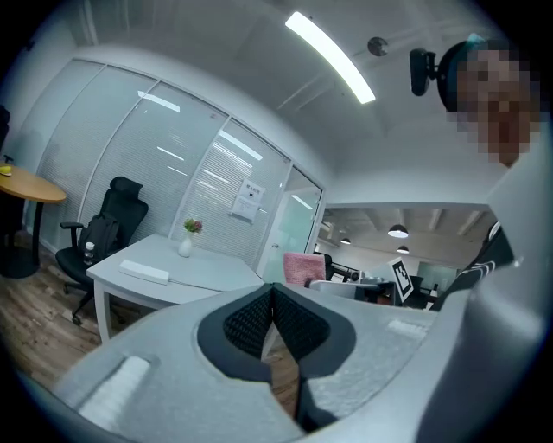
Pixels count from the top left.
distance camera the spot at (282,202) -> 7.0 feet
How far back from the spot at (344,193) is the spot at (386,215) along the optical axis? -> 2.9 feet
Need to know the nearer one: the spot at (365,138) or the spot at (168,279). -> The spot at (168,279)
distance camera the spot at (243,176) -> 5.5 feet
What's the range from the camera to the spot at (228,192)? -> 5.2 feet
